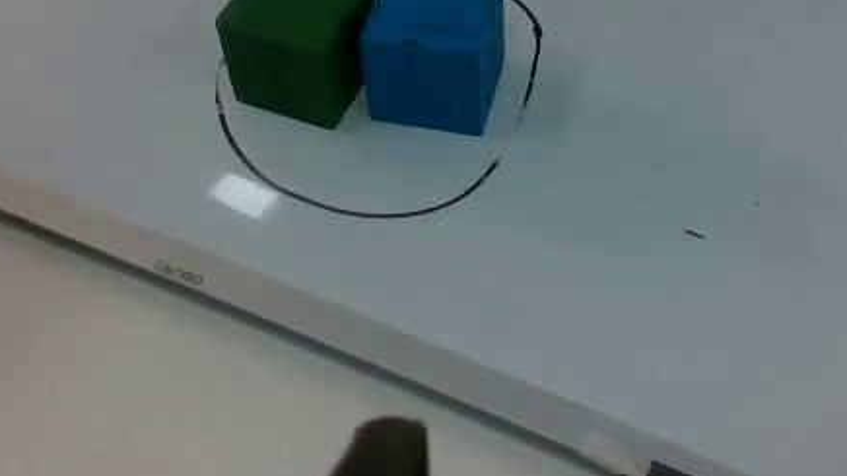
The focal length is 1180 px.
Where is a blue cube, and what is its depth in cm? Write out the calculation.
Location: (434, 32)
Edges: (361, 36), (502, 57)
Span in the image = sqrt((502 - 361)^2 + (57 - 36)^2) = 143 px
Real span ≈ 6.1 cm
Depth = focal length * real span / span in the image = 1180 * 6.1 / 143 = 50.3 cm
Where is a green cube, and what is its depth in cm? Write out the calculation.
Location: (292, 26)
Edges: (217, 15), (360, 54)
Span in the image = sqrt((360 - 217)^2 + (54 - 15)^2) = 148 px
Real span ≈ 6.0 cm
Depth = focal length * real span / span in the image = 1180 * 6.0 / 148 = 47.8 cm
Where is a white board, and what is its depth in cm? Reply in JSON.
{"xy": [793, 35], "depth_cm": 54.5}
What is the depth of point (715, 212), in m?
0.478
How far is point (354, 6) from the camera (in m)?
0.492
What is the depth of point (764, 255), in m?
0.464
